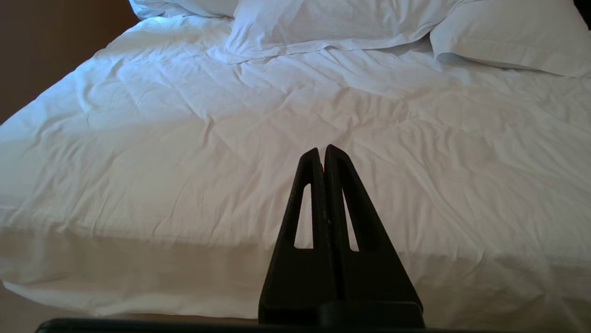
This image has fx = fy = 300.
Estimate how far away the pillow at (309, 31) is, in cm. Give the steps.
Physical span ≈ 60.6 cm
Endpoints: (232, 31), (428, 31)
Apparent span = 428 − 232 = 196 px
Distance = focal length × physical span / apparent span = 300 × 60.6 / 196 = 92.8 cm
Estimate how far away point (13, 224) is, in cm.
53.6
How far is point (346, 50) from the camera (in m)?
0.92
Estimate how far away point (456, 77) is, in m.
0.79
